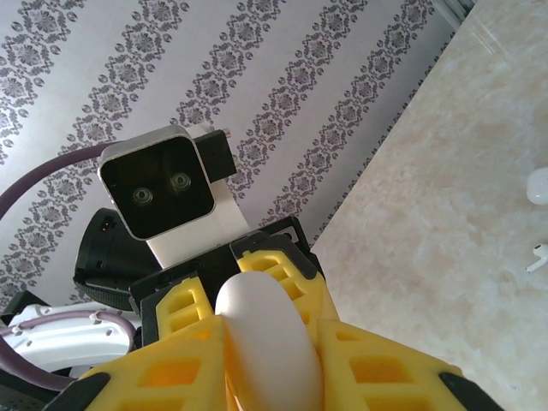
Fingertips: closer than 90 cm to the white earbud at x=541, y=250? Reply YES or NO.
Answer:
YES.
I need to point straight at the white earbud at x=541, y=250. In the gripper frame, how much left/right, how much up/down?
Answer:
Right 27.8 cm; down 11.7 cm.
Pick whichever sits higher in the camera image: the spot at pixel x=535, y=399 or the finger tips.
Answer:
The finger tips.
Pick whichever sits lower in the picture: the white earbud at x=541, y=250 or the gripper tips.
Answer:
The gripper tips.
